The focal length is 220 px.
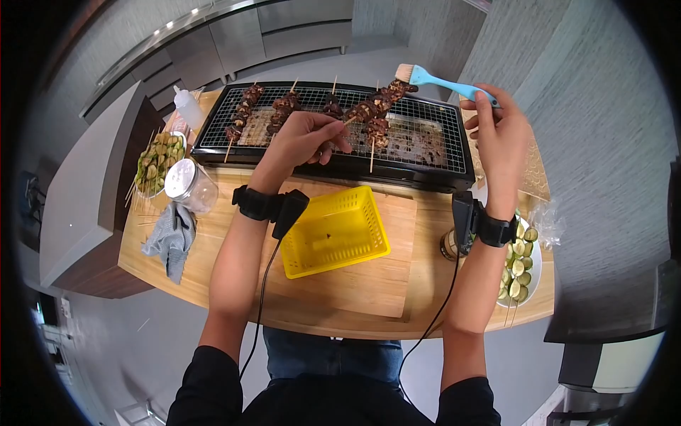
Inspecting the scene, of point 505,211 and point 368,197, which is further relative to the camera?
point 368,197

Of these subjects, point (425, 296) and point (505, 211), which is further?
point (425, 296)

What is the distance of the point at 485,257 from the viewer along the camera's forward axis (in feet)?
0.769

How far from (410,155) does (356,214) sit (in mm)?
183

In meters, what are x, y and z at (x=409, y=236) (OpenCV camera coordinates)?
(0.105, 0.046, 0.382)

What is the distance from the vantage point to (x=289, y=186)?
0.403 meters

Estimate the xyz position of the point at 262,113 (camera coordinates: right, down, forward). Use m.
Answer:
(-0.222, -0.242, 0.478)

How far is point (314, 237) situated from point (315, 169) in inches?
5.55

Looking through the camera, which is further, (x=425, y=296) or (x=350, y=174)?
(x=350, y=174)

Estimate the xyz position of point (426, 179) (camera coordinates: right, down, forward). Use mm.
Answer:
(157, -64, 439)

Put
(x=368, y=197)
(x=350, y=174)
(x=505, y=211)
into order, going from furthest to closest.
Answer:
(x=350, y=174) > (x=368, y=197) > (x=505, y=211)

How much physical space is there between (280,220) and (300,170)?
0.554 ft

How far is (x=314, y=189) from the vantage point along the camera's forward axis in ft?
1.332

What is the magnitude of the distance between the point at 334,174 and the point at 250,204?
21.0 centimetres

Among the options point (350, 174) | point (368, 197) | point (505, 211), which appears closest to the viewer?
point (505, 211)

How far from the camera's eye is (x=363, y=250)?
36.7 centimetres

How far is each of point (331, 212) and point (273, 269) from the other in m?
0.142

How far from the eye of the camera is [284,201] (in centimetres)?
27.4

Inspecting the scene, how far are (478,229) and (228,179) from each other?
1.563 feet

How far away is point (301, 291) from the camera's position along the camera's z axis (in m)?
0.342

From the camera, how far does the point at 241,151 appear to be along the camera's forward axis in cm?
38.3

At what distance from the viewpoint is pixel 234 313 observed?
26.6 centimetres

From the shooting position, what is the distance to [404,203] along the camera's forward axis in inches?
15.99
